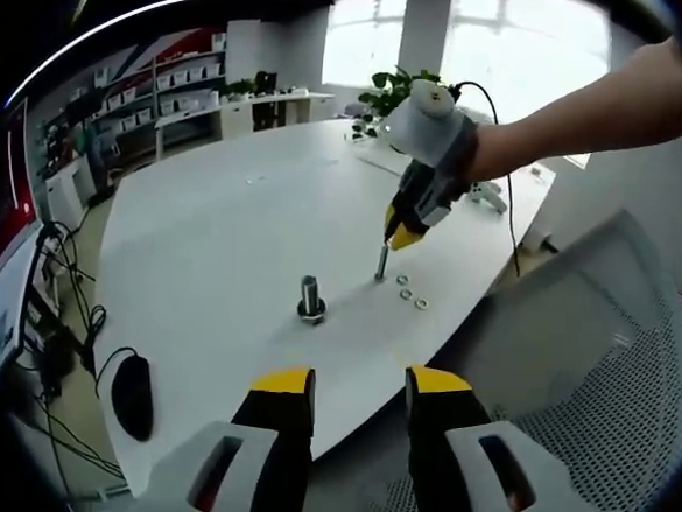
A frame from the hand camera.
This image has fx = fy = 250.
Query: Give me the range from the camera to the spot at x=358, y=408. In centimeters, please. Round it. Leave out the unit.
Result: 23
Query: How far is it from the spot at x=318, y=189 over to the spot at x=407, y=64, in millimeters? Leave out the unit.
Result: 2860
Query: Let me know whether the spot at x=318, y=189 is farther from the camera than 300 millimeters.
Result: Yes
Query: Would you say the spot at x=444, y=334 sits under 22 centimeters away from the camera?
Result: No
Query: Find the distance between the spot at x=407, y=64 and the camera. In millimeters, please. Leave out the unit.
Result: 2256
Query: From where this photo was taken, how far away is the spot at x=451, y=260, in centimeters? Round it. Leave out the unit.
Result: 42
